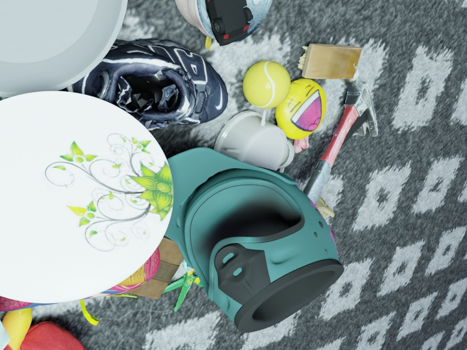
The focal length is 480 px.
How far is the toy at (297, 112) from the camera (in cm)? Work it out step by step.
Edge pixels: (300, 78), (300, 139)
True span across the line of sight ≈ 9.5 cm
Span in pixels = 139 - 78 = 61 px
Distance from the camera = focal length × true span / span in pixels = 480 × 9.5 / 61 = 74.8 cm
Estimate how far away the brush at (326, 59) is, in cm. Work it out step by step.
Edge pixels: (298, 60), (358, 64)
True span across the line of sight ≈ 9.1 cm
Span in pixels = √((358 - 298)² + (64 - 60)²) = 60 px
Distance from the camera = focal length × true span / span in pixels = 480 × 9.1 / 60 = 72.8 cm
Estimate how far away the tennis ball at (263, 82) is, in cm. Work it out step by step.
Edge pixels: (265, 60), (265, 109)
True span across the line of sight ≈ 6.7 cm
Span in pixels = 109 - 60 = 49 px
Distance from the camera = focal length × true span / span in pixels = 480 × 6.7 / 49 = 65.6 cm
